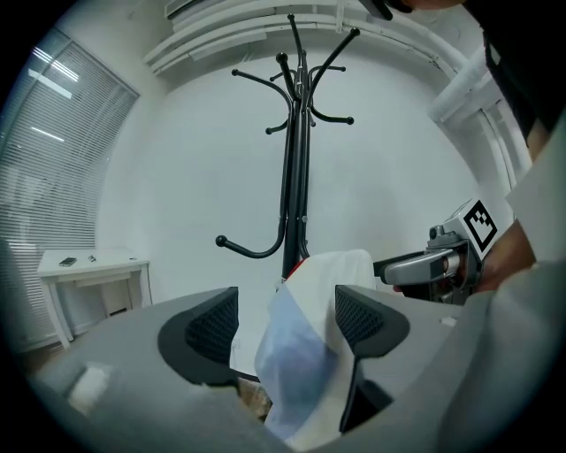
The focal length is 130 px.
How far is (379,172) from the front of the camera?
587 millimetres

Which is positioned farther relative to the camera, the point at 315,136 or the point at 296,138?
the point at 315,136

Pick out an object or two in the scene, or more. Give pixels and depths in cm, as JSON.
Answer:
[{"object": "coat rack", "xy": [296, 176], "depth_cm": 24.3}]

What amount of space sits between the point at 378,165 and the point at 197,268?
3.804ft

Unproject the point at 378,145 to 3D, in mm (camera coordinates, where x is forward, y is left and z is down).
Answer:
(596, -516, -442)

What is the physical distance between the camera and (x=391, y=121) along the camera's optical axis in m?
0.594

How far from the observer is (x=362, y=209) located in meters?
0.587

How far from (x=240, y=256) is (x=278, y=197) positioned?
1.134ft

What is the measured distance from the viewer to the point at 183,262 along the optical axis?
67.8 centimetres

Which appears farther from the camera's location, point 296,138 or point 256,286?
point 256,286

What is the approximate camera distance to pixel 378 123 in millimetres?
603

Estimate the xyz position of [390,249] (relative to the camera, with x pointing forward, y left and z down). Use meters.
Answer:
(0.555, -0.517, 0.130)

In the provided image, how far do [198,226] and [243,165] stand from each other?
0.429 metres

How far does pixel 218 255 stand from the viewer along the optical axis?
652mm

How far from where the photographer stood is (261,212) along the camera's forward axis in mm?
640

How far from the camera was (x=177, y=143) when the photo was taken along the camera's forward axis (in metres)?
0.759

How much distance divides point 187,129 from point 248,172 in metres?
0.727

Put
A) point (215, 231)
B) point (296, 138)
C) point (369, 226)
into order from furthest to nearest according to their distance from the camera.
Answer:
point (215, 231), point (369, 226), point (296, 138)
